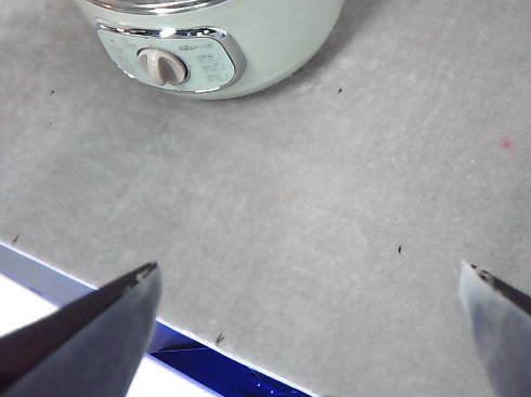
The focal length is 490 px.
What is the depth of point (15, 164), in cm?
47.6
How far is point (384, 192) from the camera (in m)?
0.421
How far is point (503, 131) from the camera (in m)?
0.428
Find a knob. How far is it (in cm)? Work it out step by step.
Pixel: (158, 64)
Opposite edges: (141, 66), (185, 66)
Apparent span = 185 - 141 = 44 px
Physical span ≈ 3.7 cm
Depth = focal length × physical span / apparent span = 490 × 3.7 / 44 = 41.2 cm
